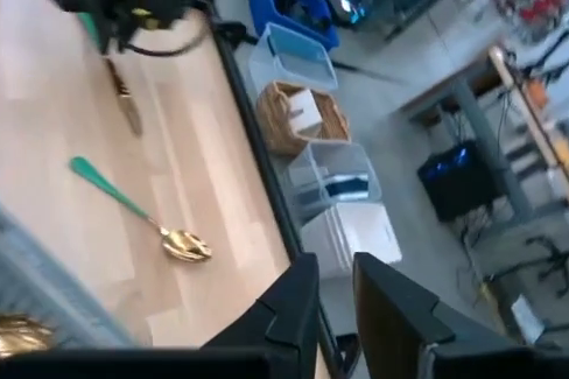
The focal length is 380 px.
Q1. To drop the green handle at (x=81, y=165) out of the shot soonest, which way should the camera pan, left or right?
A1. Right.

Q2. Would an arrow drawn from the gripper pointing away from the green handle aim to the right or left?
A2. Right.

